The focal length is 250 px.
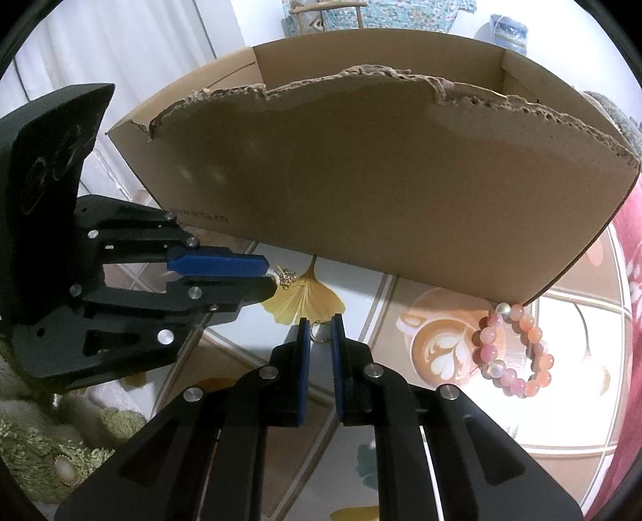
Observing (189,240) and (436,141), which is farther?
(189,240)

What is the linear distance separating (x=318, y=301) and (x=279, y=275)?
0.032m

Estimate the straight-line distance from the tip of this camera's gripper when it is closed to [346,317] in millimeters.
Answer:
17

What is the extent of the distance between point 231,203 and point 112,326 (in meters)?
0.096

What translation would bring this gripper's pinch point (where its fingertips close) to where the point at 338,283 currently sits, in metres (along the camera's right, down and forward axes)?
(0.010, -0.026, 0.017)

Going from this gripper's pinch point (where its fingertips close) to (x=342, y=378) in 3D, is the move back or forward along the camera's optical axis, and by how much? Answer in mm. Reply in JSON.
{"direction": "back", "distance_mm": 50}

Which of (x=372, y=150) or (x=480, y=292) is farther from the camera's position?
(x=480, y=292)

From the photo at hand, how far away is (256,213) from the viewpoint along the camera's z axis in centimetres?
13.8

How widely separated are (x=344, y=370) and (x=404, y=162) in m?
0.075

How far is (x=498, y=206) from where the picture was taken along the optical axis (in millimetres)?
70

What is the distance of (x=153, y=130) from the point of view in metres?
0.097

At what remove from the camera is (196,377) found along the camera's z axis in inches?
4.94

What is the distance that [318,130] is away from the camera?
0.075 meters

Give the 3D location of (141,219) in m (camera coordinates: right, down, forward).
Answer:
(-0.104, -0.027, 0.115)

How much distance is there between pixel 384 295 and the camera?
5.36 inches

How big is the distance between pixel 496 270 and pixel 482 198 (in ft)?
0.154

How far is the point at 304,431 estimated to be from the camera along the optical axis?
103mm

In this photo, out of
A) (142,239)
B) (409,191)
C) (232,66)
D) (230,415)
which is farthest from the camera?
(232,66)

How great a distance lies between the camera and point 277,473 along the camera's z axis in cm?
9.0

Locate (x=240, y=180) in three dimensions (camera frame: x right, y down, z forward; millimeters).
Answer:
(-39, -43, 115)

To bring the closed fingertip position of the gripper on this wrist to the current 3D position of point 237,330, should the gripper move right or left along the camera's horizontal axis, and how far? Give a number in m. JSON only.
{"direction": "left", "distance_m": 0.050}

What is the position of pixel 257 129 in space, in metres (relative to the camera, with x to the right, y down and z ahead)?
(-0.024, -0.052, 0.082)

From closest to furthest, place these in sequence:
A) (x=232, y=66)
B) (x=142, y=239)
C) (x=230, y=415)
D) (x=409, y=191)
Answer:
(x=230, y=415) → (x=409, y=191) → (x=142, y=239) → (x=232, y=66)

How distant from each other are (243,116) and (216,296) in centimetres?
8.3

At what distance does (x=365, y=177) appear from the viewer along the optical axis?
0.087 metres

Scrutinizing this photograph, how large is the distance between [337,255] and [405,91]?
105mm
